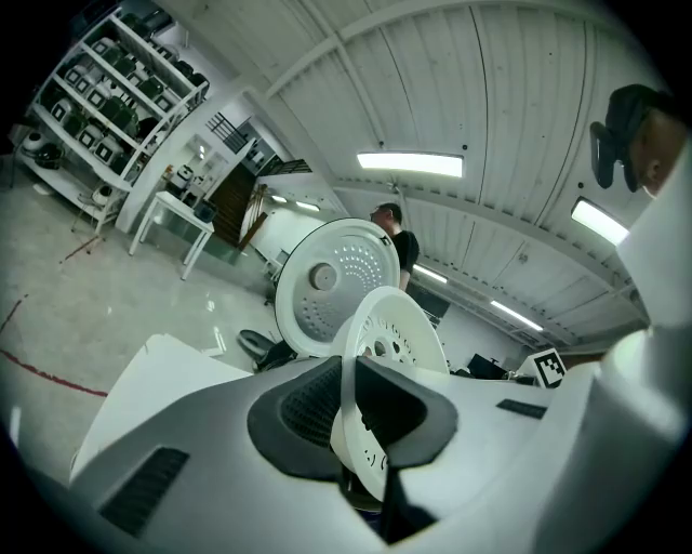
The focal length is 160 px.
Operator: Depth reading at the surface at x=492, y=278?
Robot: 2.56 m.
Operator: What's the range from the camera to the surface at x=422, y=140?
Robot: Looks like 1.38 m.
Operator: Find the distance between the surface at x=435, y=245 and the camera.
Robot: Close to 3.06 m.
